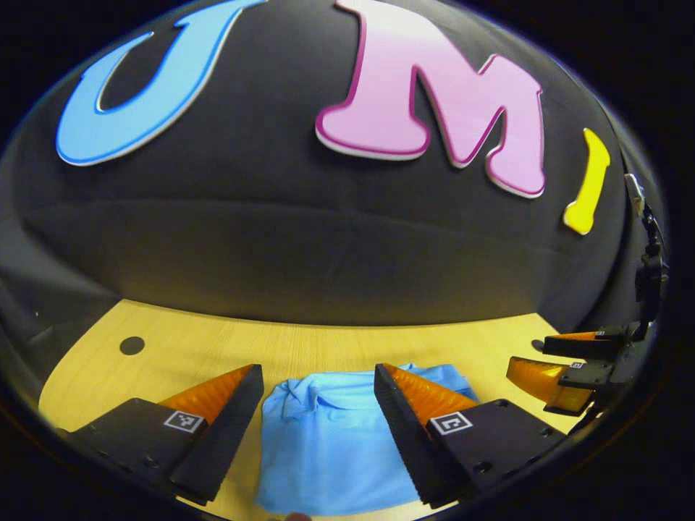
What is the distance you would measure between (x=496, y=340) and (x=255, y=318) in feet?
1.594

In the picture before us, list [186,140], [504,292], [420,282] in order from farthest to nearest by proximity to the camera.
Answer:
[504,292], [420,282], [186,140]

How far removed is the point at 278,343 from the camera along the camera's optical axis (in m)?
0.342

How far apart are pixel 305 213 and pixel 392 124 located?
0.135m

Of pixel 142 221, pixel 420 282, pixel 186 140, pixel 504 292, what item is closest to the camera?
pixel 186 140

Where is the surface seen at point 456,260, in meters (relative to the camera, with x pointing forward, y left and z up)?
(0.303, -0.155, 0.001)

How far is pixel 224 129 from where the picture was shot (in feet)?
0.523

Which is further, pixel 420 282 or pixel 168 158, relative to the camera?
pixel 420 282

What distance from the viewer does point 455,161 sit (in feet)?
0.688

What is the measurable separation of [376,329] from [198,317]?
336 millimetres

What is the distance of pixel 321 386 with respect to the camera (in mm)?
267

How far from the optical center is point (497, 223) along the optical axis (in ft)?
0.887

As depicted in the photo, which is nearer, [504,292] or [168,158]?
[168,158]

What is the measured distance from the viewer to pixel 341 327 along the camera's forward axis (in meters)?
0.404

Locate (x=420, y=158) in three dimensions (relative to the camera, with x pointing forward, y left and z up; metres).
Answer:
(0.207, -0.076, 0.116)

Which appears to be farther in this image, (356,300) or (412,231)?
(356,300)

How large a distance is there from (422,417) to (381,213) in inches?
8.46

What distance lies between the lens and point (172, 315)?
0.341 meters

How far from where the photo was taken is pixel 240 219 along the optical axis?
223 mm

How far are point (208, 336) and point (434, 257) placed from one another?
1.250 feet

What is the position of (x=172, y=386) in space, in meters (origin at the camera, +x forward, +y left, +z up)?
(0.206, 0.237, -0.200)

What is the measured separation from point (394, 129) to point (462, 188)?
11.0 cm

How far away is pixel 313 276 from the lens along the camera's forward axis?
0.291m
